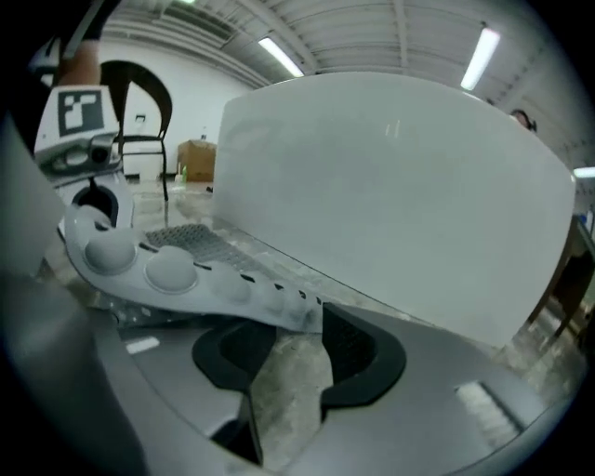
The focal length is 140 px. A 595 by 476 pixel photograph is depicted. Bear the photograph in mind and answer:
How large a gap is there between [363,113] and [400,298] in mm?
462

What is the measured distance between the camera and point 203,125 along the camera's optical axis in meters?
2.03

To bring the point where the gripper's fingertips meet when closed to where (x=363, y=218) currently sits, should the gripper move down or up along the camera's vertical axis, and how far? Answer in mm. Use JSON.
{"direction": "up", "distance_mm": 87}

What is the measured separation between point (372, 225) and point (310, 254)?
0.627ft

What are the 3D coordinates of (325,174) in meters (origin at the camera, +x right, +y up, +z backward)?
(0.063, 0.149, -0.337)

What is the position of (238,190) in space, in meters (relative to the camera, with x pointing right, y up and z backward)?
(-0.247, 0.171, -0.516)

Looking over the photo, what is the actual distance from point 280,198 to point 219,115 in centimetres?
337.0

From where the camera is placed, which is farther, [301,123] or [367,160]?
[301,123]

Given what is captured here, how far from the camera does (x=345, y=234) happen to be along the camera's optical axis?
0.34 metres

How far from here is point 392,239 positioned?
0.29 meters

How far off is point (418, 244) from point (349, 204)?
0.19 meters

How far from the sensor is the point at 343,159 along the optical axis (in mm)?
306

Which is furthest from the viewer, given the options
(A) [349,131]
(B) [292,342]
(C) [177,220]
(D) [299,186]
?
(C) [177,220]

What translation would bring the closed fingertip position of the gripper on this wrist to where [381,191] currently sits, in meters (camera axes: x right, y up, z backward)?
(0.186, 0.145, -0.175)

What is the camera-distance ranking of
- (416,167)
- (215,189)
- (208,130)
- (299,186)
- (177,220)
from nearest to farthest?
(416,167)
(299,186)
(177,220)
(215,189)
(208,130)

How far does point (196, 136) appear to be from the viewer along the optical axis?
6.684 feet

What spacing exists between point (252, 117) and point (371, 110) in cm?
40.0

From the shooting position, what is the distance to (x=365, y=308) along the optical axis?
0.981 feet

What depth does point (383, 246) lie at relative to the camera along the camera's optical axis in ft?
0.99

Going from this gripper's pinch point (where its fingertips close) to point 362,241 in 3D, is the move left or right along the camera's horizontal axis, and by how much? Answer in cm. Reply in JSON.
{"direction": "right", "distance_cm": 15.6}

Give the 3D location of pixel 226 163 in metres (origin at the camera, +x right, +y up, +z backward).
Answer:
(-0.320, 0.302, -0.526)

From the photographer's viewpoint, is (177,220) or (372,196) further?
(177,220)

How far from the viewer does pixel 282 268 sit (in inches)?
15.29

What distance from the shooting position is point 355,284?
35.5 cm

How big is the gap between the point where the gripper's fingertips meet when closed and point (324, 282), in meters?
0.28

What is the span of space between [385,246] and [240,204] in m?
0.52

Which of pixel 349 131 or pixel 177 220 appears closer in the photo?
pixel 349 131
